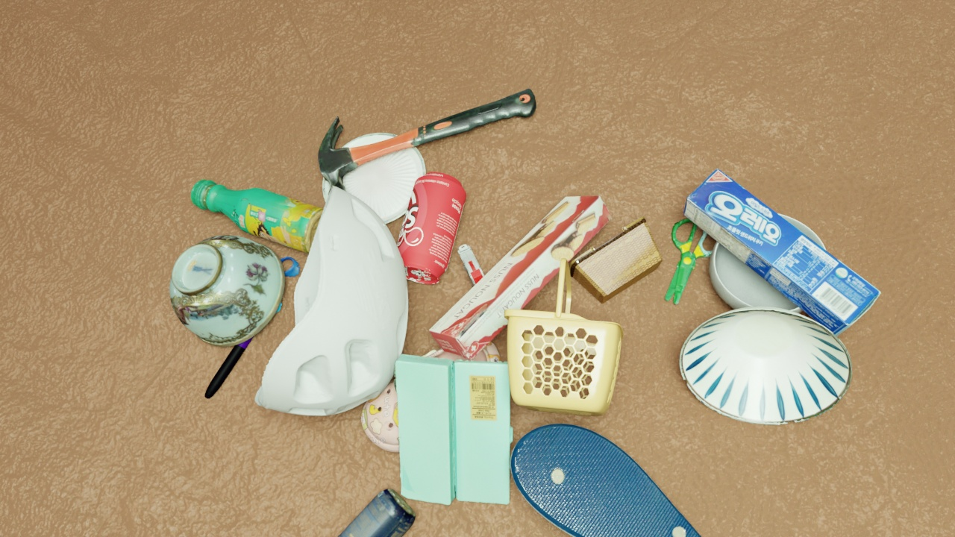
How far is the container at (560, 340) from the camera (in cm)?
79.7
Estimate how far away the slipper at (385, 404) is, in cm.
85.4
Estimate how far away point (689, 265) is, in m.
0.89
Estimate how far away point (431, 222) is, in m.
0.90
